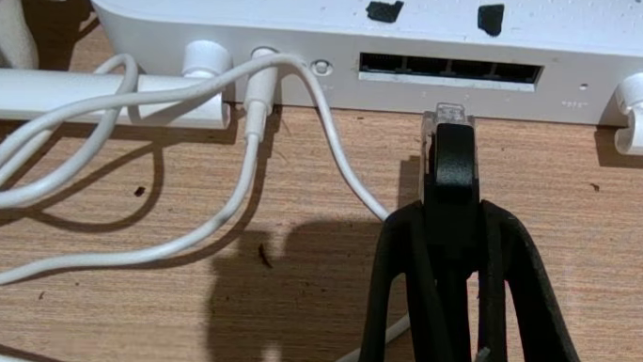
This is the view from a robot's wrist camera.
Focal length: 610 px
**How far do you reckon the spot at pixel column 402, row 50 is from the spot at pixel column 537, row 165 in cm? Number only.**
5.7

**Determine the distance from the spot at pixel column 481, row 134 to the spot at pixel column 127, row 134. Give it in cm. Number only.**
11.2

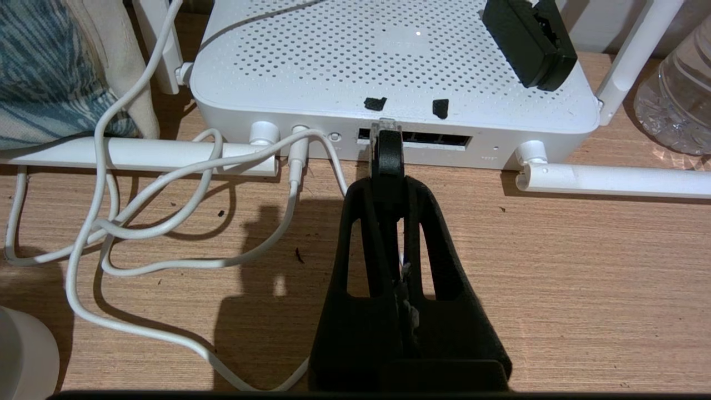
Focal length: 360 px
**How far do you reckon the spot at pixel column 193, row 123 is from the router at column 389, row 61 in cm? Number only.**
11.0

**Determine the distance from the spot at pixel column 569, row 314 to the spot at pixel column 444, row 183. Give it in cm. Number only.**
8.3

